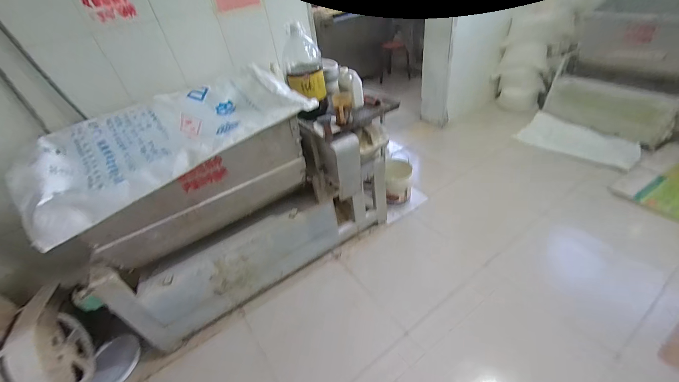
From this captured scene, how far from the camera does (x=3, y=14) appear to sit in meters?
1.037

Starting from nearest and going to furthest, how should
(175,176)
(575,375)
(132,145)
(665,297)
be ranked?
(175,176), (132,145), (575,375), (665,297)

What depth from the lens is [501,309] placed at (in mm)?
1535

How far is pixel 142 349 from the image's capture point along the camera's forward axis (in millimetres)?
1465

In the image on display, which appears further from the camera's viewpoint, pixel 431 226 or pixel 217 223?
pixel 431 226

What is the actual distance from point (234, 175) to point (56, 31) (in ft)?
2.887

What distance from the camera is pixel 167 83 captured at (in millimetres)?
1409

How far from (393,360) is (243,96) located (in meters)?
1.370

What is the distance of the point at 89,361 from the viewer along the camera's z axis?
1335mm

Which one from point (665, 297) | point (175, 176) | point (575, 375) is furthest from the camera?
point (665, 297)

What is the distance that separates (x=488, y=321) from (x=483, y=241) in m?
0.430

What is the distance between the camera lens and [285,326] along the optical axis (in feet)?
5.160

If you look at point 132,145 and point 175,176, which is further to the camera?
point 132,145

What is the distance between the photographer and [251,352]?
1487mm

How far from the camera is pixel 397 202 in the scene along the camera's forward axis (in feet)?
6.647

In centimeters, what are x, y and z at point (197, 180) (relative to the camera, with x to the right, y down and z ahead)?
(-53.9, -3.9, 110.1)

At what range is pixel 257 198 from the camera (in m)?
1.351

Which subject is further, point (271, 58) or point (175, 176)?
point (271, 58)

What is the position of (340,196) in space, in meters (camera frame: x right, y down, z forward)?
(0.007, 0.025, 1.439)

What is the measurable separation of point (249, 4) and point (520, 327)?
2.133 m

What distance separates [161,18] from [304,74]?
690mm

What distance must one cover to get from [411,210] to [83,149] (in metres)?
1.765

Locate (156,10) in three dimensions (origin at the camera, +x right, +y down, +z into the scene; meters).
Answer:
(-0.807, -0.795, 1.284)
